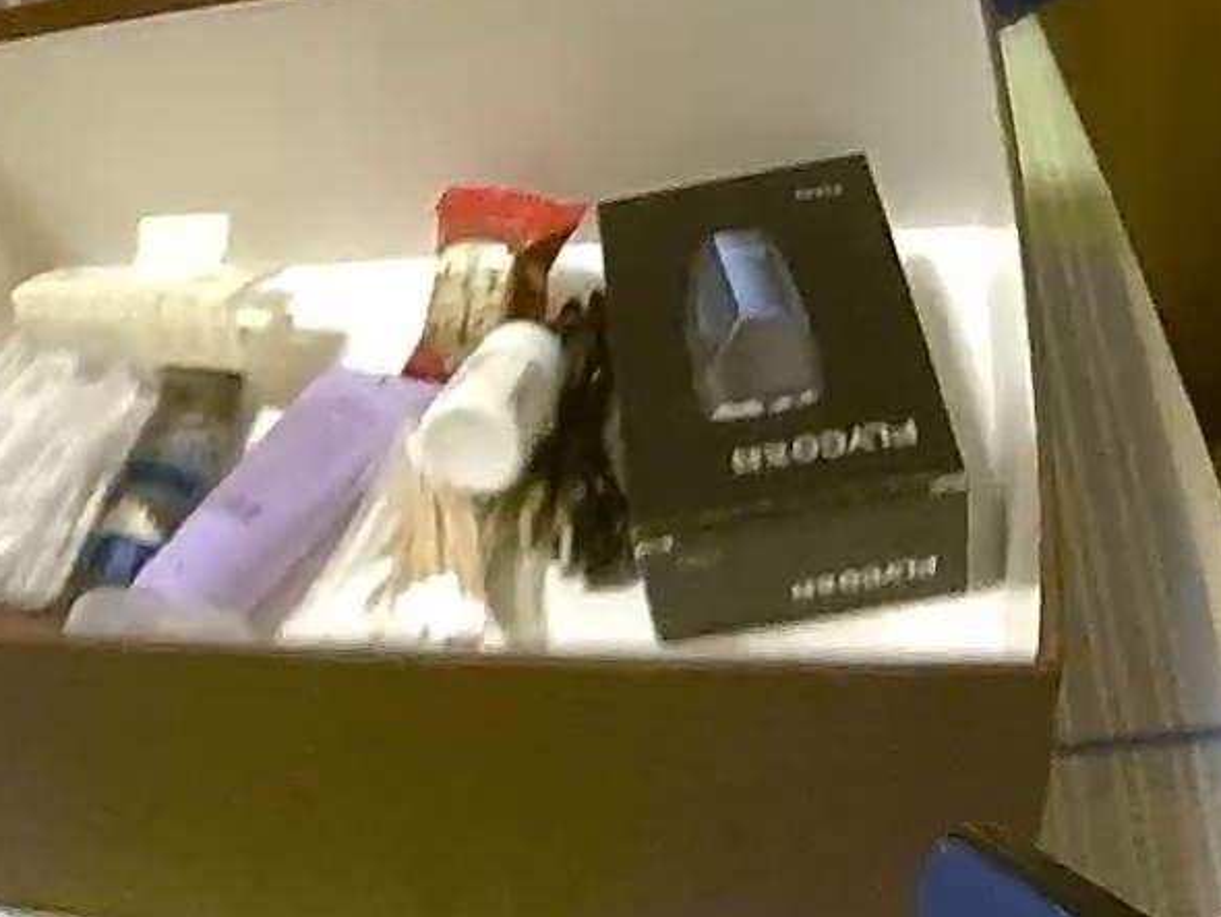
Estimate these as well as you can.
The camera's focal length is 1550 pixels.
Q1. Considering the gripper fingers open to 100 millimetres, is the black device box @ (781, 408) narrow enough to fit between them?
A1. Yes.

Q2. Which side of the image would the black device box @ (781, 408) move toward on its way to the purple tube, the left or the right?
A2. Left.

